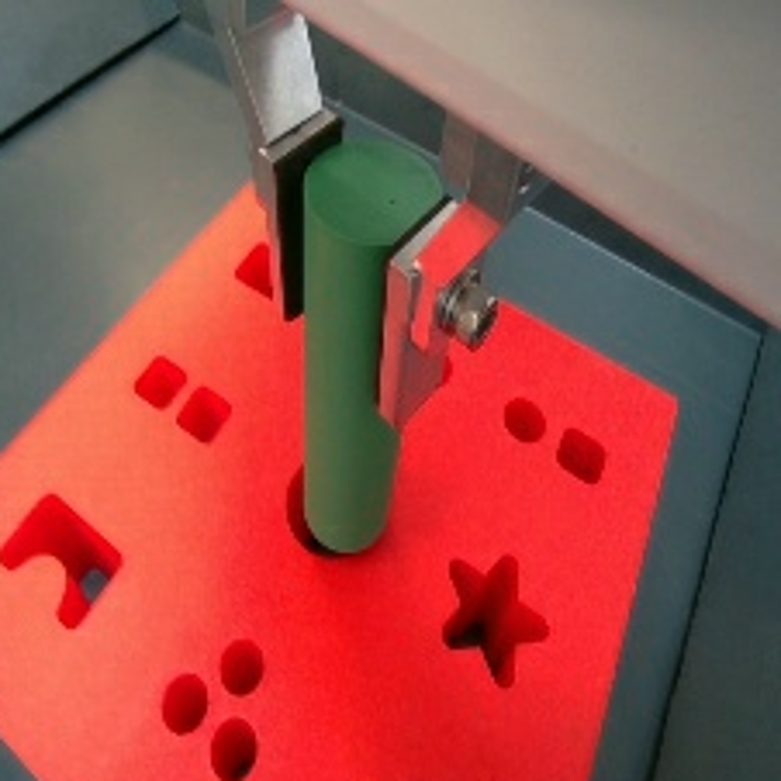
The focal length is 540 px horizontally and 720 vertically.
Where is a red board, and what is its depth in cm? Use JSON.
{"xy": [236, 699], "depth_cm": 17.7}
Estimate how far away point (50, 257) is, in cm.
34.3
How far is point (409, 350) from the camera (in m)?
0.12
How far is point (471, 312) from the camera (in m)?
0.10
